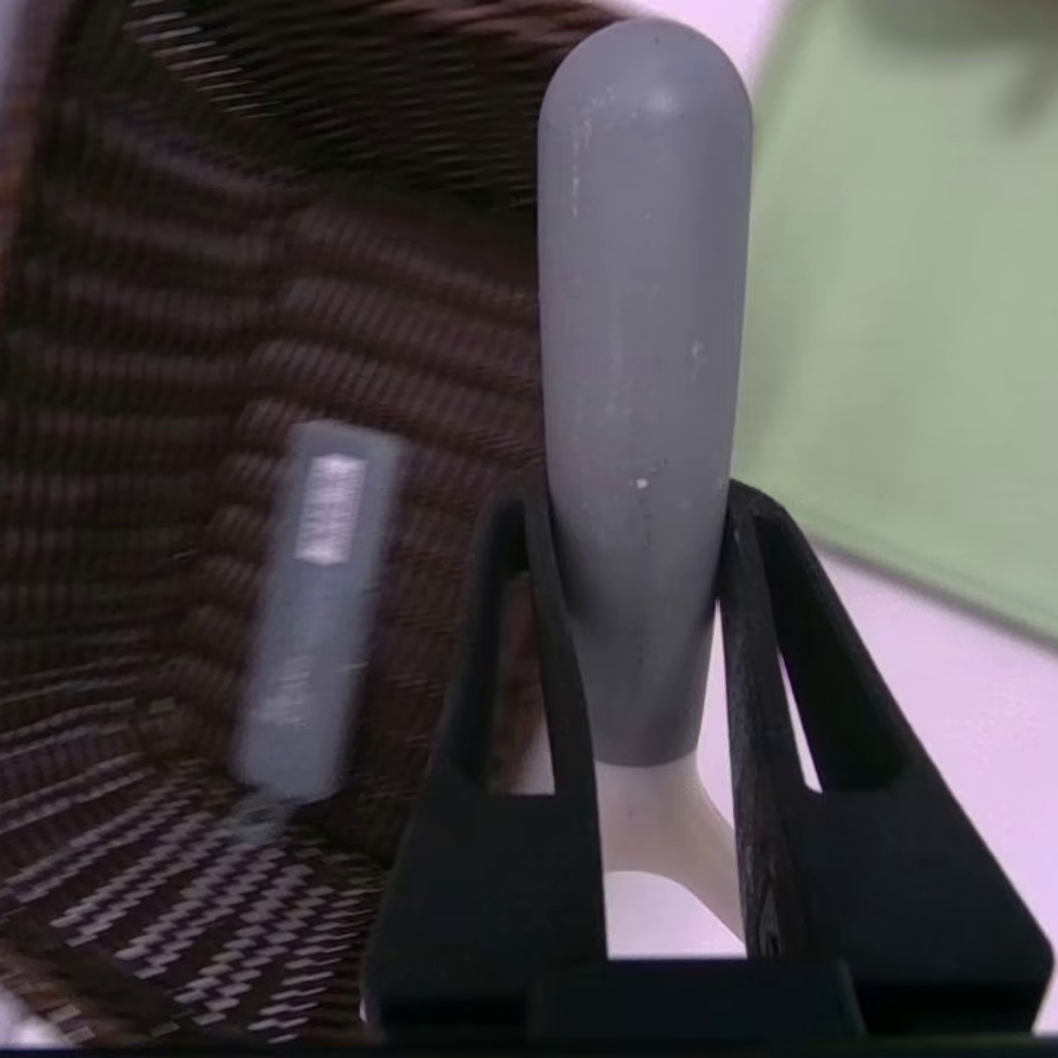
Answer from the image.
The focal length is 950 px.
Would a ruler show the slim grey case as wider than 2 cm? Yes or no?
yes
How far from the camera would you say the slim grey case is? (in cm)
31.7 cm
Please, the length of the slim grey case? (in cm)
14.8 cm
